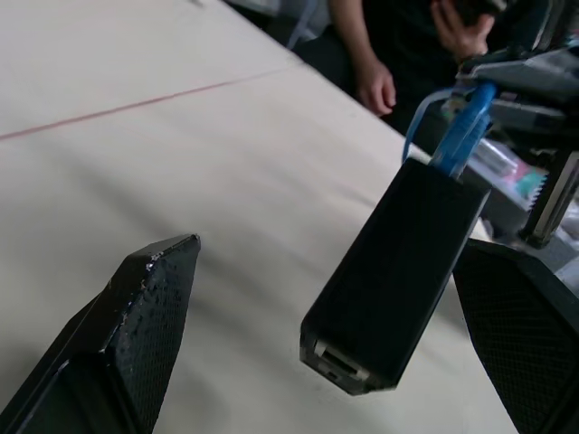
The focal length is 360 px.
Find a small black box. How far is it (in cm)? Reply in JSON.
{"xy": [363, 327], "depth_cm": 7.7}
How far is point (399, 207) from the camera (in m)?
0.088
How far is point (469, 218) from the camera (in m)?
0.088
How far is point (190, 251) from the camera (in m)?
0.092
